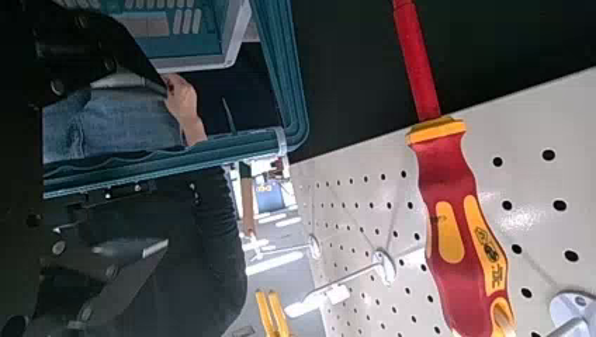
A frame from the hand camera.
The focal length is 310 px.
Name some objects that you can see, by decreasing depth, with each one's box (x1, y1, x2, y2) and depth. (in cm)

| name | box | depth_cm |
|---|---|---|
| white pegboard | [291, 69, 596, 337] | 17.8 |
| red yellow screwdriver | [394, 0, 516, 337] | 12.4 |

